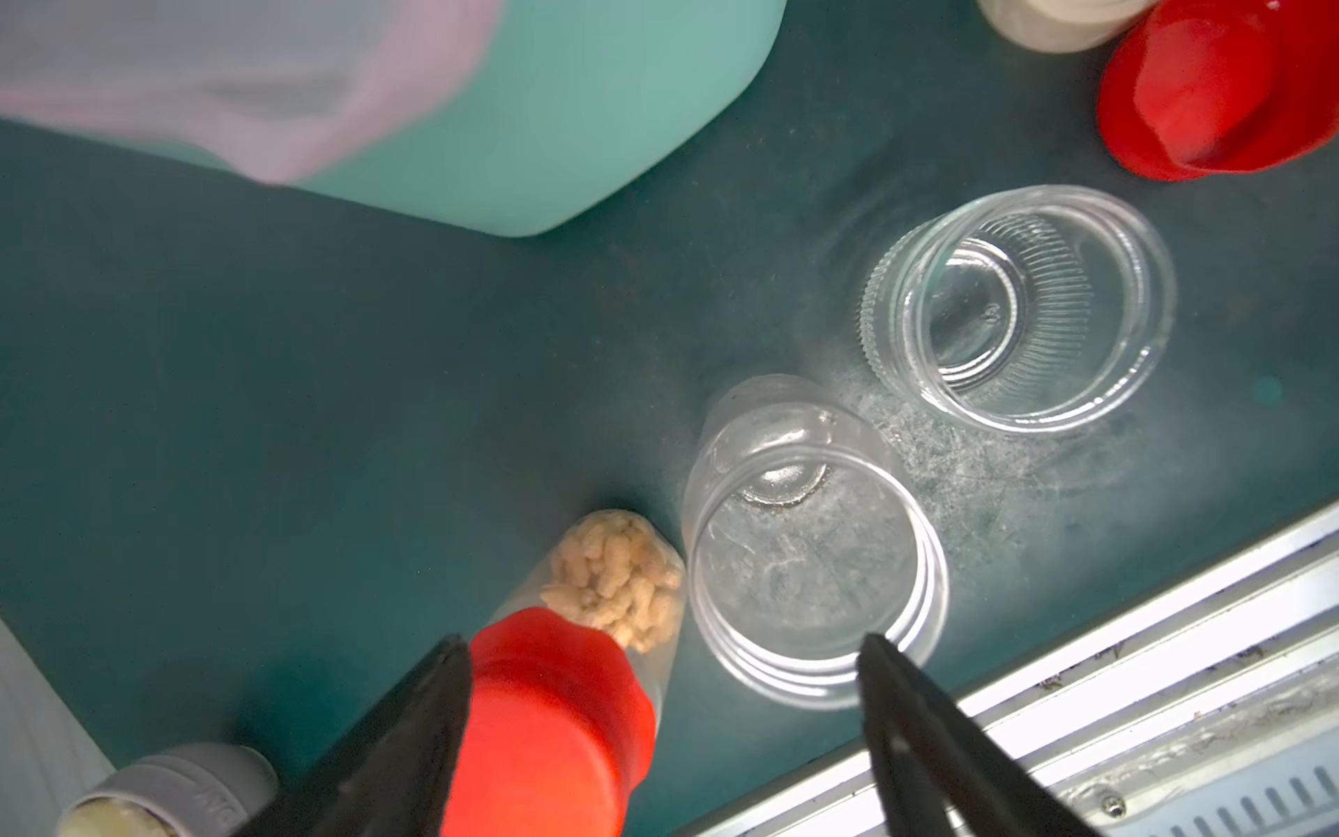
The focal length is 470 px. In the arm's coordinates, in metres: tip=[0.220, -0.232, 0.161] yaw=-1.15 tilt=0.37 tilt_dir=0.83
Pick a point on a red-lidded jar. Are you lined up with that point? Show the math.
Red-lidded jar: at (550, 710)
Going straight down, the gripper lands at: (707, 468)
Error right in the image ≈ -0.035 m
Error up in the image ≈ -0.031 m
Image right, in the arm's axes = (cos(yaw), sin(yaw)) = (cos(-1.15), sin(-1.15)) = (0.408, -0.913)
Image up, in the arm's axes = (-sin(yaw), cos(yaw)) = (0.913, 0.408)
Move = error right × image right + error up × image up = -0.035 × (0.408, -0.913) + (-0.031) × (0.913, 0.408) = (-0.043, 0.019) m
Goal = tip + move = (0.220, -0.232) + (-0.043, 0.019) = (0.177, -0.213) m
Distance to move = √((-0.043)² + 0.019²) = 0.047 m
Lined up (within 0.02 m)? 0.047 ≥ 0.02, so no
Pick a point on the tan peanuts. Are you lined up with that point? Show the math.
Tan peanuts: at (616, 574)
Going straight down, the gripper lands at: (707, 468)
Error right in the image ≈ -0.036 m
Error up in the image ≈ -0.031 m
Image right, in the arm's axes = (cos(yaw), sin(yaw)) = (cos(-1.15), sin(-1.15)) = (0.408, -0.913)
Image up, in the arm's axes = (-sin(yaw), cos(yaw)) = (0.913, 0.408)
Move = error right × image right + error up × image up = -0.036 × (0.408, -0.913) + (-0.031) × (0.913, 0.408) = (-0.043, 0.020) m
Goal = tip + move = (0.220, -0.232) + (-0.043, 0.020) = (0.177, -0.212) m
Distance to move = √((-0.043)² + 0.020²) = 0.047 m
Lined up (within 0.02 m)? 0.047 ≥ 0.02, so no
